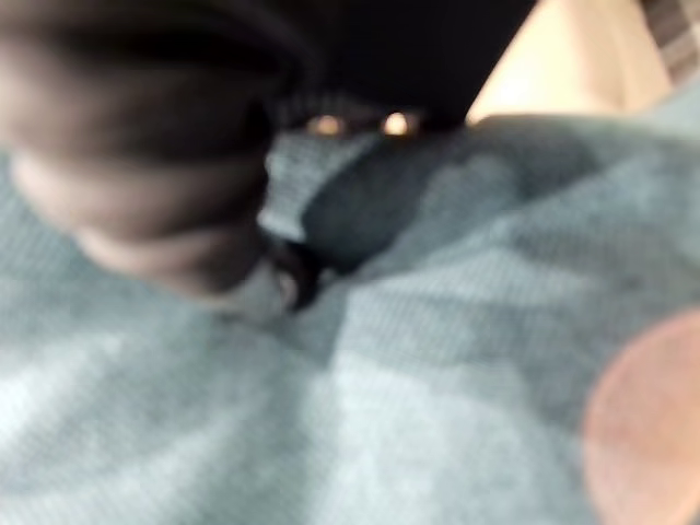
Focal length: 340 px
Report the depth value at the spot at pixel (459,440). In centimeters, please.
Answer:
6.5 cm
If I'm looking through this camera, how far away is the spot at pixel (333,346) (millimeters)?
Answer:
82 mm
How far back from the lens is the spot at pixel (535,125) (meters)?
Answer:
0.084 m
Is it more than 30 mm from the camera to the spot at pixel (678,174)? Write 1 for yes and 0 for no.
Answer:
1
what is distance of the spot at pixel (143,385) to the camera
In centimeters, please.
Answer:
7.1 cm
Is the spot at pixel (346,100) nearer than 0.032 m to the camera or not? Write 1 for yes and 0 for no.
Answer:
0
